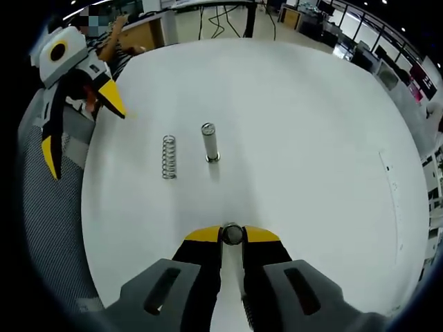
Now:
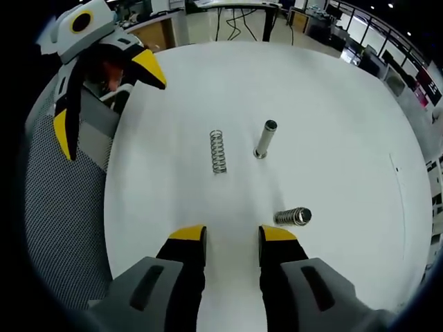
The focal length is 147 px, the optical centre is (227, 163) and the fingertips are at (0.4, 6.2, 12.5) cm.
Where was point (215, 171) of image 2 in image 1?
[165, 177]
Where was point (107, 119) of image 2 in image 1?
[84, 127]
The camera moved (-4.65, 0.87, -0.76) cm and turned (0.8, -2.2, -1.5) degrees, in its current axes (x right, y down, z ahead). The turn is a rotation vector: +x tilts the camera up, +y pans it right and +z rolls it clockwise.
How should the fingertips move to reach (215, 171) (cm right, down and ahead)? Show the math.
Same point in image 1: (165, 177)
Lens distortion: too large to triangulate
Depth by eye: about 16.7 cm
Right of the camera = (x - centre x) * depth / focal length = (215 - 227) * 16.7 / 147 = -1.4 cm
Down from the camera = (y - centre y) * depth / focal length = (171 - 163) * 16.7 / 147 = 0.9 cm
Offset = (right, down, depth) - fingertips = (-1.4, 0.9, 16.7) - (0.4, 6.2, 12.5) = (-1.8, -5.3, 4.2) cm
Is that point where the fingertips would close? no
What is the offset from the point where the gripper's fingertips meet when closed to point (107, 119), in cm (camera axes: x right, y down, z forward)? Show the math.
Same point in image 1: (84, 127)
Lens distortion: too large to triangulate
Depth by eye: about 19.1 cm
Right of the camera: about -21.6 cm
Down from the camera: about -8.0 cm
Offset = (right, down, depth) - fingertips = (-21.6, -8.0, 19.1) - (0.4, 6.2, 12.5) = (-22.0, -14.2, 6.6) cm
Is that point where the fingertips would close? no
